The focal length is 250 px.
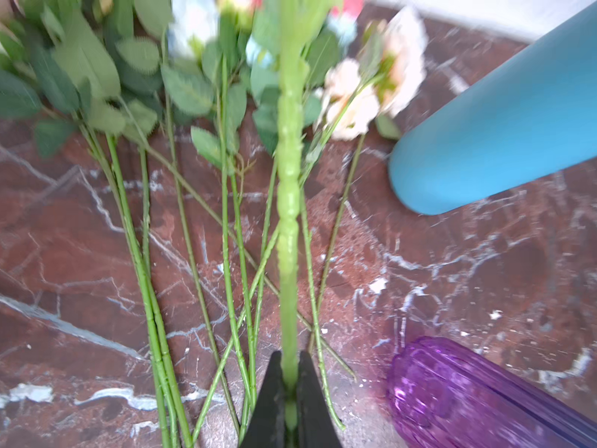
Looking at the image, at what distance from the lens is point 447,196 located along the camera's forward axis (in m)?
0.260

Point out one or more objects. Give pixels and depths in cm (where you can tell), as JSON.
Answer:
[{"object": "red marble table", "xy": [31, 240], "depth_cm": 22.8}, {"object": "blue vase", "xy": [517, 115], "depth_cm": 17.6}, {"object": "thick pale-green stem", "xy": [289, 202]}, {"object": "purple glass vase", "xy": [477, 400]}]

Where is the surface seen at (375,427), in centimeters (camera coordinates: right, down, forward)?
(8.1, 19.9, 26.5)

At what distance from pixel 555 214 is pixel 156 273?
1.701 feet

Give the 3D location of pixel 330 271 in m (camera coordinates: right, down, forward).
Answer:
(0.035, 0.049, 0.282)

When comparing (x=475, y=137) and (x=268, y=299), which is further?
(x=268, y=299)

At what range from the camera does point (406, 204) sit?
304mm

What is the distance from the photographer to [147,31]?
25.2 cm

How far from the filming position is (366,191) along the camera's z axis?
308 millimetres

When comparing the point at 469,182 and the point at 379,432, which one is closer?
the point at 469,182

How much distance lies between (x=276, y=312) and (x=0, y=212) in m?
0.275

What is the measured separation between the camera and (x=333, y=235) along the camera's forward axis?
284 mm

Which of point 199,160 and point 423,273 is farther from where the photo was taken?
point 423,273

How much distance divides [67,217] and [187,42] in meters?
0.200

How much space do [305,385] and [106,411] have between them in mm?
252

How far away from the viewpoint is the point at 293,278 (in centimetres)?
7.0

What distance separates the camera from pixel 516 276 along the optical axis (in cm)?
33.2

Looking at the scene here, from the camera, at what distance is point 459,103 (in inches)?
8.68
